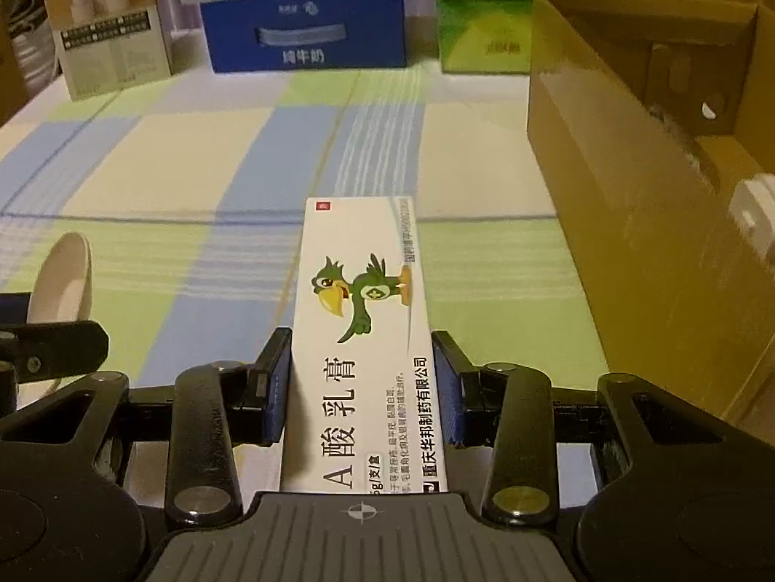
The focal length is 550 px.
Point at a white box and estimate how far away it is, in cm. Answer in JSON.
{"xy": [364, 430], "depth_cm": 11.5}
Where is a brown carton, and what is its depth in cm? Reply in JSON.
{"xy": [752, 347], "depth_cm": 12.3}
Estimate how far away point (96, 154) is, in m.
0.488
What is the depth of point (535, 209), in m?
0.370
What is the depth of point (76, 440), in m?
0.064
